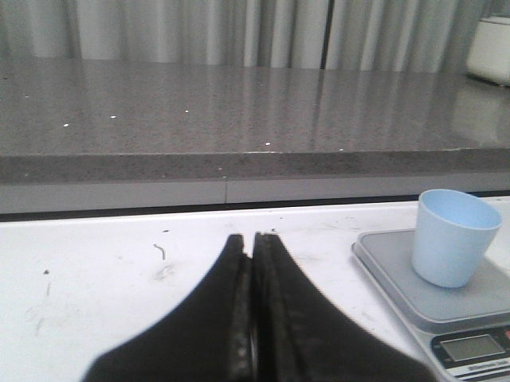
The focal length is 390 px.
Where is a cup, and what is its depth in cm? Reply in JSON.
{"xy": [457, 226], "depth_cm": 36.1}
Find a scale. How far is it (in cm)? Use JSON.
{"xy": [459, 325], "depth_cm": 37.1}
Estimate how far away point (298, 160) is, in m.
0.575
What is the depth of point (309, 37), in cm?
116.4
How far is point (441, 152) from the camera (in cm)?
61.9
